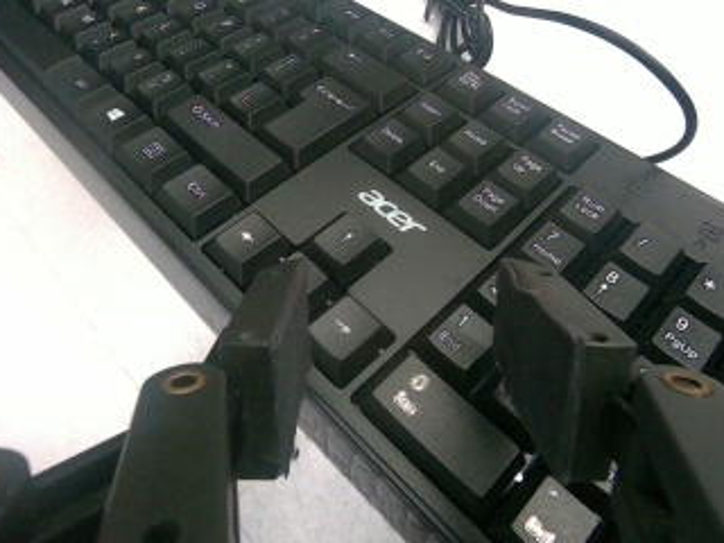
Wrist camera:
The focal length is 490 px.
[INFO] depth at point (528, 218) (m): 0.14
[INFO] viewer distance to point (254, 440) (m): 0.07
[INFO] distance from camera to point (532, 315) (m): 0.08
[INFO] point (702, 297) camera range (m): 0.12
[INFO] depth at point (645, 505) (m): 0.06
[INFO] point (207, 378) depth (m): 0.07
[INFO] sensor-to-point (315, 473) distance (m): 0.12
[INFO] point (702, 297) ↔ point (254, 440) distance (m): 0.12
